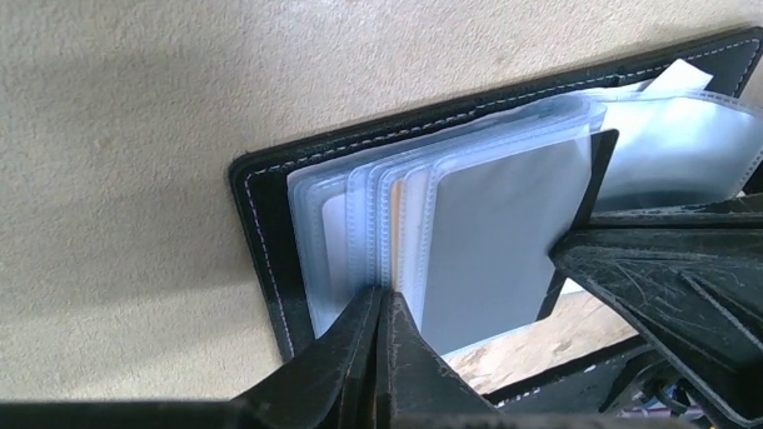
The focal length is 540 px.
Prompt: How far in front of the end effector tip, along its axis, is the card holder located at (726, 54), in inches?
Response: 2

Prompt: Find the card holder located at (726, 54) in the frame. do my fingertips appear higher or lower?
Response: lower

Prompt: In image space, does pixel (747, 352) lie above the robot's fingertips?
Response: no

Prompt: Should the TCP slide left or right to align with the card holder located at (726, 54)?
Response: right

